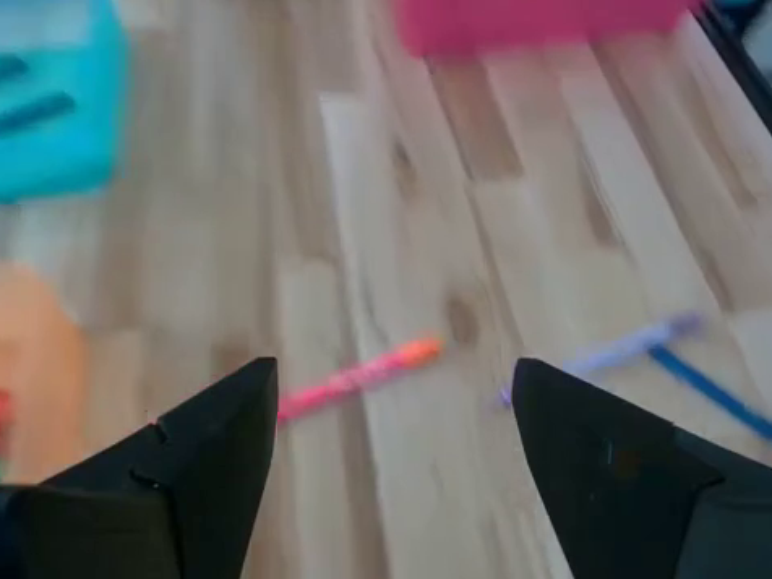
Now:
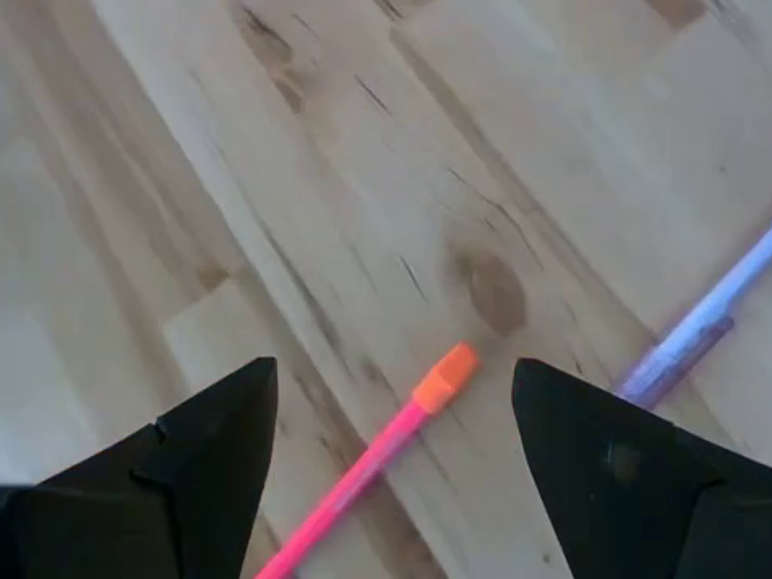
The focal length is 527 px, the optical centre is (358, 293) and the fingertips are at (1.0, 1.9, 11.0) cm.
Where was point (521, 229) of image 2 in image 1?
[491, 304]
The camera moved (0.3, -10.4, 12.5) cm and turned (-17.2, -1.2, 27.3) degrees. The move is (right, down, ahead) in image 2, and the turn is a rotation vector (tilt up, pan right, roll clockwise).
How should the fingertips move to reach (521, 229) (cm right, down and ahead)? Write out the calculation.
Same point in image 1: (491, 304)
Lens distortion: small
Without the rotation = (491, 304) rotated by (17.2, 1.2, -27.3) degrees = (461, 77)
Shift in y = 77 − 229 = -152 px
Pixels from centre = 77 − 293 = -216 px
Depth = (focal length × move down − pixels from centre × move ahead) / shift = (527 × (-10.4) − (-216) × 12.5) / (-152) = (-5480.8 − (-2700)) / (-152) = -2780.8 / (-152) = 18.3 cm
Right of the camera = (x − centre x) × depth / focal length = (521 − 358) × 18.3 / 527 = 5.7 cm
Down from the camera = (y − centre y) × depth / focal length = (229 − 293) × 18.3 / 527 = -2.2 cm
From the fingertips = (right, down, depth) − fingertips = (5.7, -2.2, 18.3) − (1.0, 1.9, 11.0) = (4.7, -4.1, 7.3) cm
Would the fingertips close on that exact spot? no
